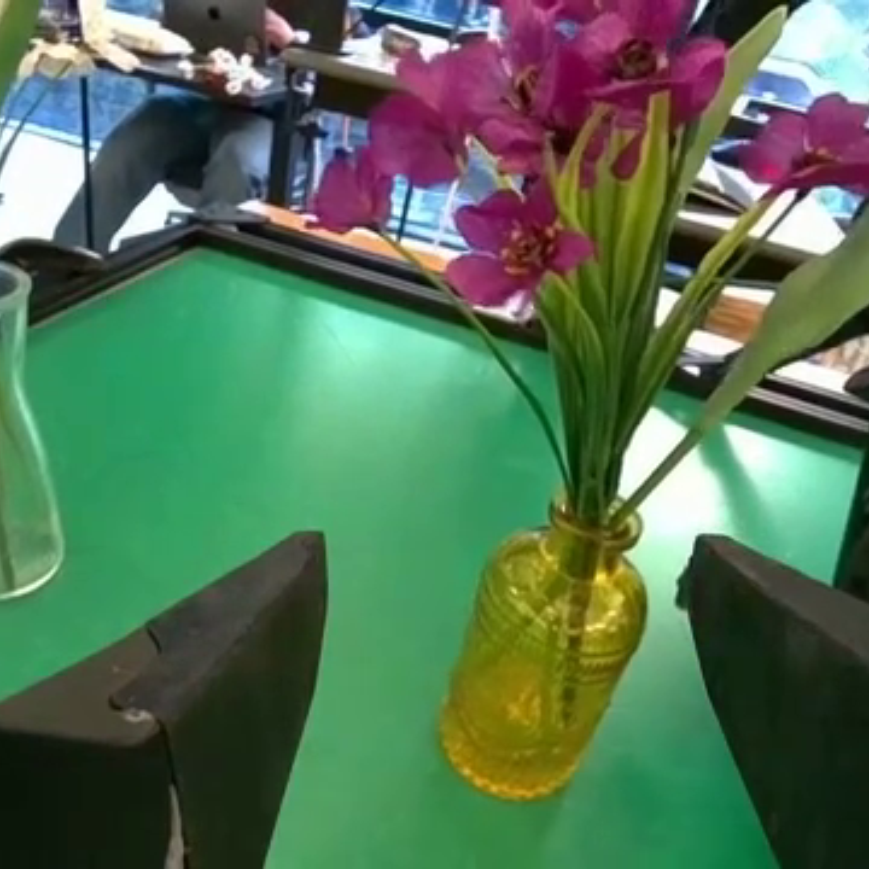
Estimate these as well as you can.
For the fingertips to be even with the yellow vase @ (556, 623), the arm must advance 13.5 cm.
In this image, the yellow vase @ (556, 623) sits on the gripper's right.
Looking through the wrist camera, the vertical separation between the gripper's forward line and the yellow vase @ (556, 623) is 9.5 cm down.
